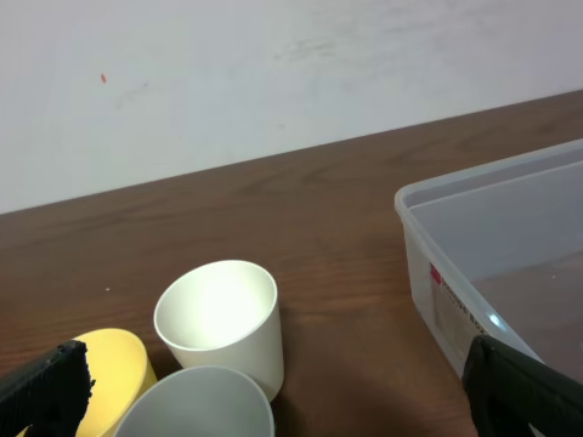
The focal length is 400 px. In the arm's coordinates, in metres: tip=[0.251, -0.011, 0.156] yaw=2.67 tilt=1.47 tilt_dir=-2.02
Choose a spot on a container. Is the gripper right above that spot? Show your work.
Container: at (528, 226)
Where the gripper would land: below the image
Gap right in the image ≈ 0.186 m
Gap up in the image ≈ 0.197 m
Image right, in the arm's axes = (cos(yaw), sin(yaw)) = (cos(2.67), sin(2.67)) = (-0.891, 0.454)
Image up, in the arm's axes = (-sin(yaw), cos(yaw)) = (-0.454, -0.891)
Move = gap right × image right + gap up × image up = 0.186 × (-0.891, 0.454) + 0.197 × (-0.454, -0.891) = (-0.255, -0.091) m
Target = tip + move = (0.251, -0.011) + (-0.255, -0.091) = (-0.004, -0.102) m
Distance to move = √((-0.255)² + (-0.091)²) = 0.271 m
Lined up (within 0.02 m)? 0.271 ≥ 0.02, so no
